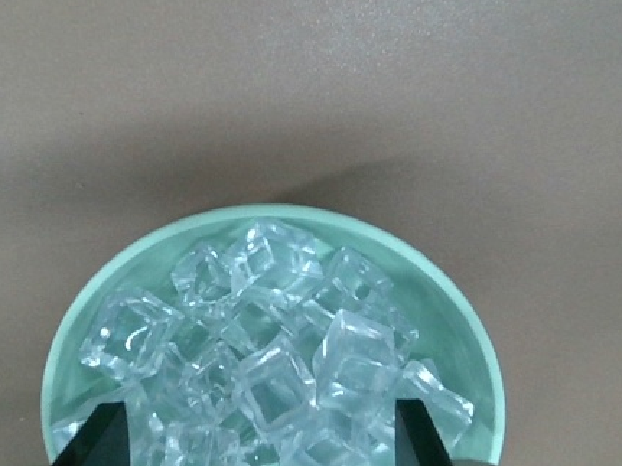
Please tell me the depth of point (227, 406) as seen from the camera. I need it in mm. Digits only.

181

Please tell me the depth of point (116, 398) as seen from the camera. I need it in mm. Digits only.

176

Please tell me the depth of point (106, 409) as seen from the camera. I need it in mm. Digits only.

145

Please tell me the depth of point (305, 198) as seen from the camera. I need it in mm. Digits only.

198

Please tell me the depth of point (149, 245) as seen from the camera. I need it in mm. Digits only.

157

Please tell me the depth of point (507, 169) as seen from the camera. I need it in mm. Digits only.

196

